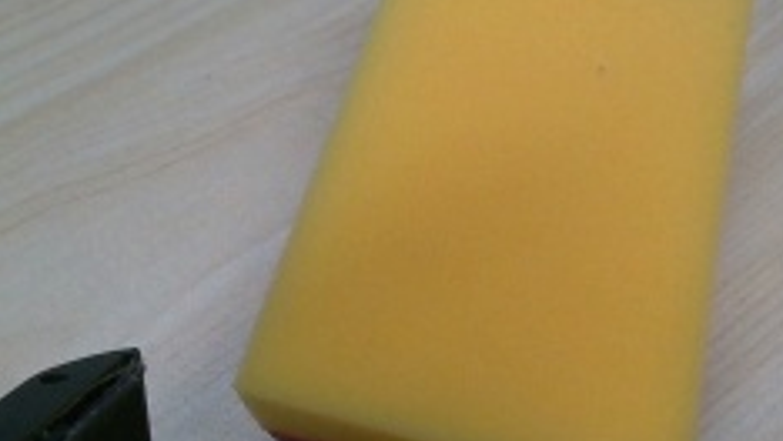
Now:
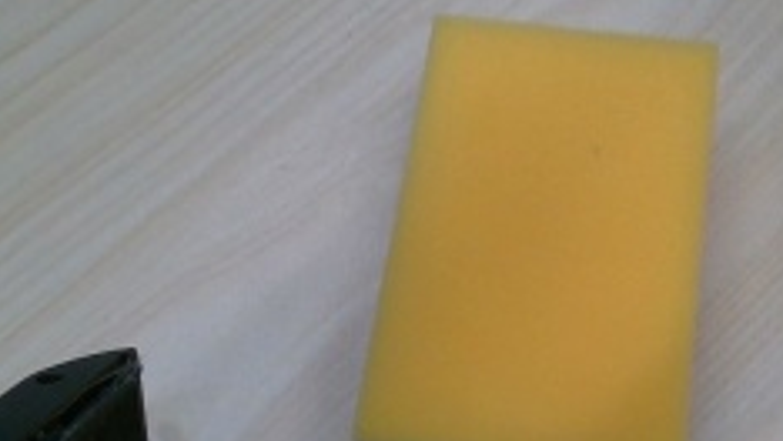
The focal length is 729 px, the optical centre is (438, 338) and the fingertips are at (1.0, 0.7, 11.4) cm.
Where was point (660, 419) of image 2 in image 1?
[664, 400]
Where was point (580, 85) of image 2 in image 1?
out of view
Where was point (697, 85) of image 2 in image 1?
[730, 13]
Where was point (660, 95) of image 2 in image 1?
[686, 12]
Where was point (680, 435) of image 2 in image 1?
[685, 434]
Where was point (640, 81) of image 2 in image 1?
out of view
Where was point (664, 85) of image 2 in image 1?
[690, 6]
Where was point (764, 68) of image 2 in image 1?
out of view
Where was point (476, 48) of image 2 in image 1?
out of view
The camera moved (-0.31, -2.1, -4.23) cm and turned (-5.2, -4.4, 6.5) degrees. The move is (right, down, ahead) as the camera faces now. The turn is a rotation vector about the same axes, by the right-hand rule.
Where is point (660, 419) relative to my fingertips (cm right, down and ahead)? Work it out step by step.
Match in image 1: (664, 400)
Lens distortion: small
Corrected for the turn = (664, 400) rotated by (5.2, 4.4, -6.5) degrees = (728, 305)
Shift in y = 305 − 419 = -114 px
Pixels from centre = 305 − 338 = -33 px
Depth = (focal length × move down − pixels from centre × move ahead) ÷ shift = (729 × (-2.1) − (-33) × (-4.23)) ÷ (-114) = (-1530.9 − 139.59) ÷ (-114) = -1670.49 ÷ (-114) = 14.7 cm
Right of the camera = (x − centre x) × depth ÷ focal length = (660 − 438) × 14.7 ÷ 729 = 4.5 cm
Down from the camera = (y − centre y) × depth ÷ focal length = (419 − 338) × 14.7 ÷ 729 = 1.6 cm
Offset = (right, down, depth) − fingertips = (4.5, 1.6, 14.7) − (1.0, 0.7, 11.4) = (3.5, 0.9, 3.3) cm
Between the fingers? no
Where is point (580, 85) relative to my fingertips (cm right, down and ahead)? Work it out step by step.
Match in image 1: out of view, so can't triangulate
Estimated depth ≈ 16.8 cm
Right of the camera = (x − centre x) × depth ÷ focal length = (580 − 438) × 16.8 ÷ 729 = 3.3 cm
Down from the camera = (y − centre y) × depth ÷ focal length = (85 − 338) × 16.8 ÷ 729 = -5.8 cm
Offset = (right, down, depth) − fingertips = (3.3, -5.8, 16.8) − (1.0, 0.7, 11.4) = (2.3, -6.5, 5.4) cm
Between the fingers? no
